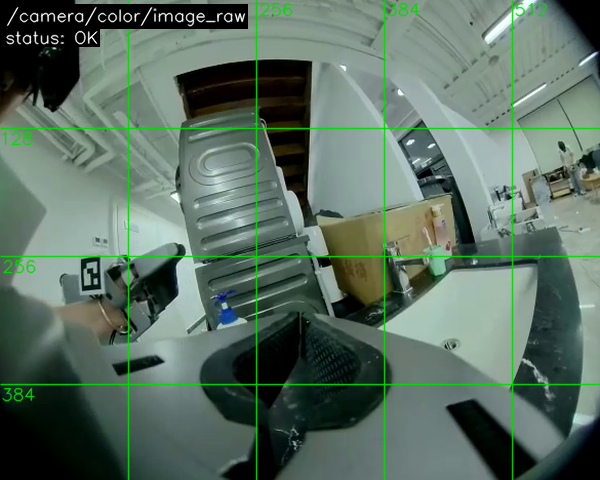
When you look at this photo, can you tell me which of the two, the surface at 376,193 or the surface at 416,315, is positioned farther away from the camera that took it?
surface at 376,193
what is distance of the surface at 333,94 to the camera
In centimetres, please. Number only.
114.2
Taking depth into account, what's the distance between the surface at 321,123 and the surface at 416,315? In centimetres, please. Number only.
193.4
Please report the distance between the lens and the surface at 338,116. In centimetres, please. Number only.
121.3
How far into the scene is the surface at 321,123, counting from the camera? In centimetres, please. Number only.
150.4
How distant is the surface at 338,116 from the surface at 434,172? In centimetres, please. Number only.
500.9
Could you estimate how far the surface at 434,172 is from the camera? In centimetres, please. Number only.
390.7
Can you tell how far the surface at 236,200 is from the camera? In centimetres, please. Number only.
65.5
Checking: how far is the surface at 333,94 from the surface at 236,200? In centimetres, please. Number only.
145.9
